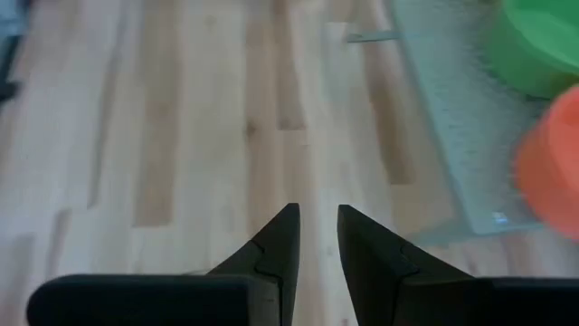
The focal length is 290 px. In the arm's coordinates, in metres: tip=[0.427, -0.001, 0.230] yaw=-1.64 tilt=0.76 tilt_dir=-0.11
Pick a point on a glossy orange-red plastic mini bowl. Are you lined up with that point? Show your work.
Glossy orange-red plastic mini bowl: at (547, 154)
Spot straight below the gripper: (293, 264)
Offset right in the image ≈ 0.158 m
Offset up in the image ≈ 0.054 m
Image right, in the arm's axes = (cos(yaw), sin(yaw)) = (cos(-1.64), sin(-1.64)) = (-0.069, -0.998)
Image up, in the arm's axes = (-sin(yaw), cos(yaw)) = (0.998, -0.069)
Move = offset right * image right + offset up * image up = 0.158 * (-0.069, -0.998) + 0.054 * (0.998, -0.069) = (0.043, -0.161) m
Goal = tip + move = (0.427, -0.001) + (0.043, -0.161) = (0.470, -0.162) m
Distance to move = sqrt(0.043^2 + (-0.161)^2) = 0.167 m
Lined up (within 0.02 m)? 0.167 >= 0.02, so no
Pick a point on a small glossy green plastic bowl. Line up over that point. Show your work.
Small glossy green plastic bowl: at (534, 37)
Spot straight below the gripper: (293, 264)
Offset right in the image ≈ 0.164 m
Offset up in the image ≈ 0.140 m
Image right, in the arm's axes = (cos(yaw), sin(yaw)) = (cos(-1.64), sin(-1.64)) = (-0.069, -0.998)
Image up, in the arm's axes = (-sin(yaw), cos(yaw)) = (0.998, -0.069)
Move = offset right * image right + offset up * image up = 0.164 * (-0.069, -0.998) + 0.140 * (0.998, -0.069) = (0.128, -0.173) m
Goal = tip + move = (0.427, -0.001) + (0.128, -0.173) = (0.555, -0.174) m
Distance to move = sqrt(0.128^2 + (-0.173)^2) = 0.215 m
Lined up before the move (within 0.02 m)? 0.215 >= 0.02, so no
